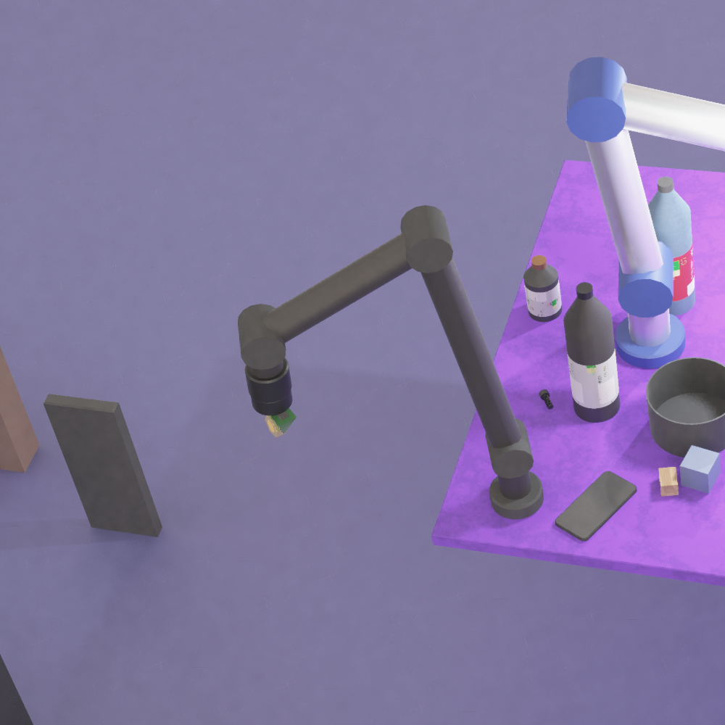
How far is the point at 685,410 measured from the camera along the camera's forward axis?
12.539 ft

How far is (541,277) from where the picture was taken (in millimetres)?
3979

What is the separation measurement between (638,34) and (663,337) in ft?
8.011

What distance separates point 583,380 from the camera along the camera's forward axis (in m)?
3.767

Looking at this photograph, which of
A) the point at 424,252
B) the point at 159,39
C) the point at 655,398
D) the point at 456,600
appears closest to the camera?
the point at 424,252

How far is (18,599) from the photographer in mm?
4962

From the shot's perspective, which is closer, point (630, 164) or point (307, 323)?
point (307, 323)

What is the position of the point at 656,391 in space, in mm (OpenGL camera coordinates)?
(549, -55, -3807)

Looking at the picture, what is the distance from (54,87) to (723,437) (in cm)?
330.2

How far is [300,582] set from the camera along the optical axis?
486.2 cm

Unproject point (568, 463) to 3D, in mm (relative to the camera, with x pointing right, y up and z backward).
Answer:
(381, -188, -3781)

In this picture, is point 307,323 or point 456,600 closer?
point 307,323

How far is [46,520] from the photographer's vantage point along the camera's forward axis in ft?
16.824

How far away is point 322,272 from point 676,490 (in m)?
2.107

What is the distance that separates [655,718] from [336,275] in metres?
1.613

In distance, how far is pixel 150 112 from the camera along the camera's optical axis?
245.78 inches

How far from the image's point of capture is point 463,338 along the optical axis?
3393 millimetres
